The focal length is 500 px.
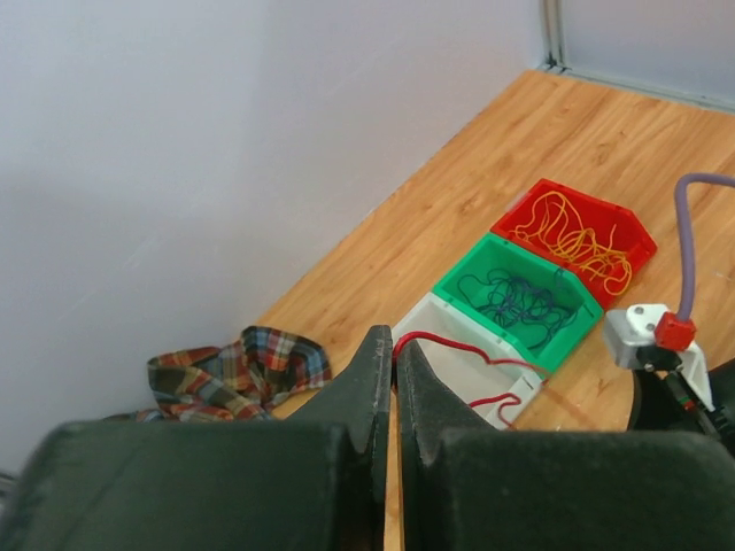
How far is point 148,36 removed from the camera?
0.578 metres

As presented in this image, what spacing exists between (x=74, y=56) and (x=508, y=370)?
607 millimetres

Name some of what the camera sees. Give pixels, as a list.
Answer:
- red cable (423, 333)

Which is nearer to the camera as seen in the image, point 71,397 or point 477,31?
point 71,397

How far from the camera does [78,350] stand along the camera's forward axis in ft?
2.273

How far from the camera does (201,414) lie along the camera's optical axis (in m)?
0.712

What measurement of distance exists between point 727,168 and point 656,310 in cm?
52.7

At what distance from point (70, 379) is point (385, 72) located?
2.133 ft

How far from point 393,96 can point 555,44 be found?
1.371 feet

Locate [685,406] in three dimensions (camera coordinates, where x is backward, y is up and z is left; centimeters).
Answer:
(-31.5, -8.8, -21.2)

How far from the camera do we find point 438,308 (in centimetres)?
65.0

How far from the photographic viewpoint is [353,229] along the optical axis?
2.972 feet

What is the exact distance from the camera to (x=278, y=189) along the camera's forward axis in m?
0.775

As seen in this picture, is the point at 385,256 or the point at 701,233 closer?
the point at 701,233

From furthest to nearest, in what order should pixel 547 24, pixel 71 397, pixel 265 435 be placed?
pixel 547 24
pixel 71 397
pixel 265 435

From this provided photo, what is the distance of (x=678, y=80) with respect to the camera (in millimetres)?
864

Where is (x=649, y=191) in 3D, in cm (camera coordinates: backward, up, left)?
(-72.0, 12.7, -42.5)

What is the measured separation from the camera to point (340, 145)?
2.655ft
